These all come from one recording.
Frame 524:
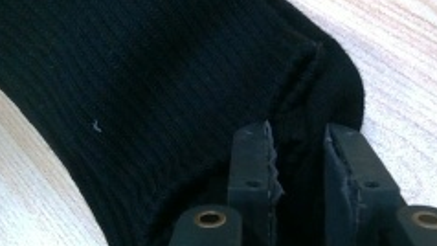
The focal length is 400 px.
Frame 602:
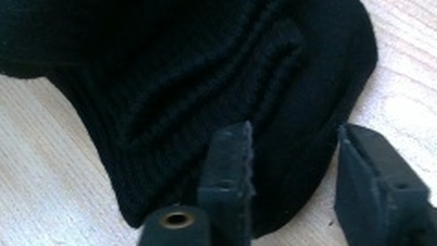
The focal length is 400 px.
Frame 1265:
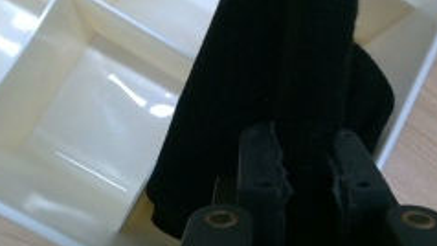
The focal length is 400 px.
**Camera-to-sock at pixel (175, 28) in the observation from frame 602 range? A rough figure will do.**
11 centimetres

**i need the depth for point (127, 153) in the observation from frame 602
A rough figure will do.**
11 centimetres

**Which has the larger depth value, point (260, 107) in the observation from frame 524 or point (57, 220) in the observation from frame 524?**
point (57, 220) in the observation from frame 524

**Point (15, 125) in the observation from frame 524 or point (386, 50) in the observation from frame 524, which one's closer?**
point (386, 50) in the observation from frame 524

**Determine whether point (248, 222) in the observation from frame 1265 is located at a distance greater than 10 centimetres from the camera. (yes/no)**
no

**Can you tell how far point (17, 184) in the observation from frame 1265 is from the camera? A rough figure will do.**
13 centimetres

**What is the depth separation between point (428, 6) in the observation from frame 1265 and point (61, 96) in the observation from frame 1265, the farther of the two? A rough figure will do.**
5 centimetres

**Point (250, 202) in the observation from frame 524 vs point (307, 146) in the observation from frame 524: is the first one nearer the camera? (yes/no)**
yes

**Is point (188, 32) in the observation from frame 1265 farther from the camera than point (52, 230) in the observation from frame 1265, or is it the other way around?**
point (188, 32) in the observation from frame 1265

